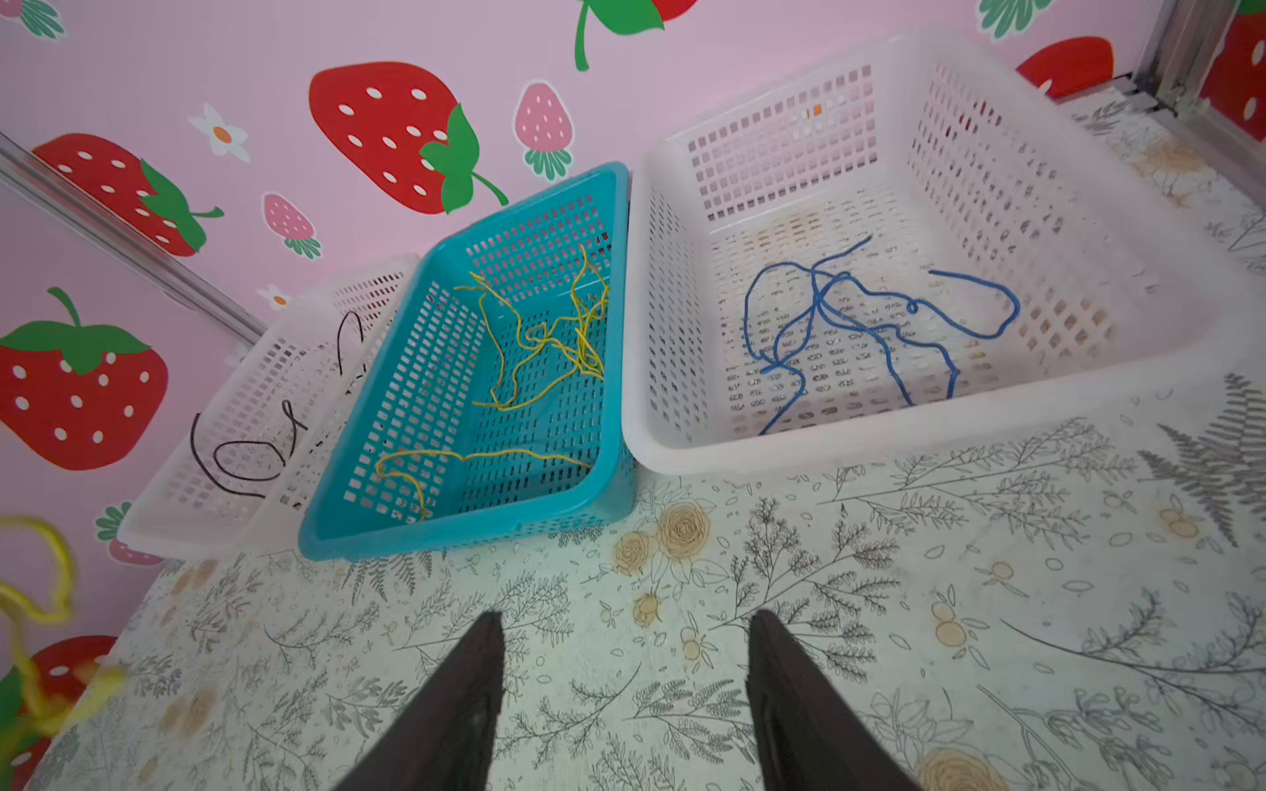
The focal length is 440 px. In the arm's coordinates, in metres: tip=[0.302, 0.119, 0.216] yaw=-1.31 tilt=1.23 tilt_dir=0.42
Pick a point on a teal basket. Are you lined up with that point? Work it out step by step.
Teal basket: at (446, 540)
Spot straight below the gripper: (777, 736)
Error right in the image ~ -0.158 m
Error up in the image ~ 0.088 m
Image right, in the arm's axes = (cos(yaw), sin(yaw)) = (cos(-1.31), sin(-1.31)) = (0.258, -0.966)
Image up, in the arm's axes = (-sin(yaw), cos(yaw)) = (0.966, 0.258)
Move = error right * image right + error up * image up = -0.158 * (0.258, -0.966) + 0.088 * (0.966, 0.258) = (0.044, 0.175) m
Goal = tip + move = (0.302, 0.119) + (0.044, 0.175) = (0.346, 0.294) m
Length of the move = sqrt(0.044**2 + 0.175**2) = 0.180 m
Lined up (within 0.02 m)? 0.180 >= 0.02, so no
